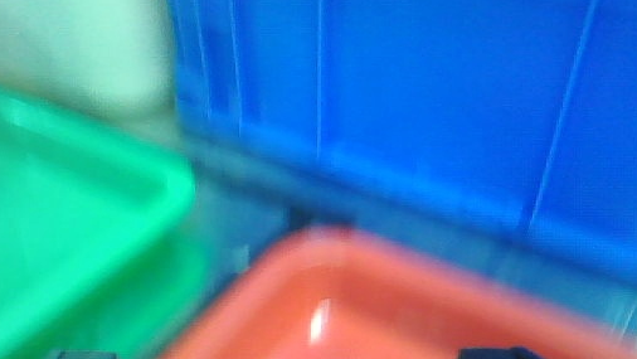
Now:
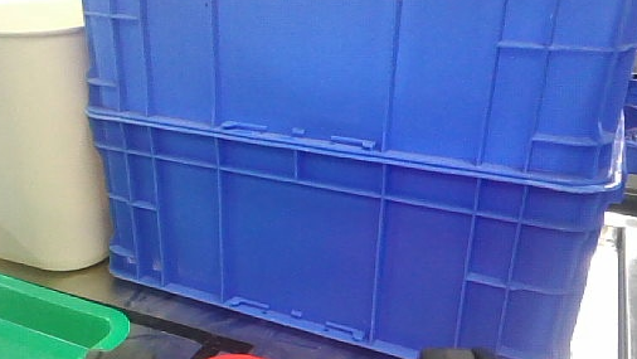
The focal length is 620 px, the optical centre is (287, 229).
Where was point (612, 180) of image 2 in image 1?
out of view
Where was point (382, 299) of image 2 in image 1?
[559, 164]
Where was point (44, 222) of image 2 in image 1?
[88, 37]
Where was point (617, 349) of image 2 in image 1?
out of view
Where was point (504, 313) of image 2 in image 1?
out of view
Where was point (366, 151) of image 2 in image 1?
out of view
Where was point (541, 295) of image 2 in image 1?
out of view
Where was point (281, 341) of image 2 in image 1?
[397, 214]
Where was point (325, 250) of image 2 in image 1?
[477, 86]
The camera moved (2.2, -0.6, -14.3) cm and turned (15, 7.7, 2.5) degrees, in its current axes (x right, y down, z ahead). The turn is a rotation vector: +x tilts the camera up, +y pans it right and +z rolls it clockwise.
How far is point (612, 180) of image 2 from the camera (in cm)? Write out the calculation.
In image 1: out of view, so can't triangulate
Depth by eye ≈ 38.0 cm
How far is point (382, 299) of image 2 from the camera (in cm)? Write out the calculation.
In image 1: (559, 164)
Lens distortion: small
Corrected for the turn = (559, 164) rotated by (-15, -7.7, -2.5) degrees = (466, 317)
Parallax in x = 466 - 382 = 84 px
Pixels from centre = 466 - 287 = 179 px
Depth = (focal length · move right - pixels from centre · move ahead) / parallax = (620 · 2.2 - 179 · (-14.3)) / 84 = (1364 - (-2559.7)) / 84 = 3923.7 / 84 = 46.7 cm
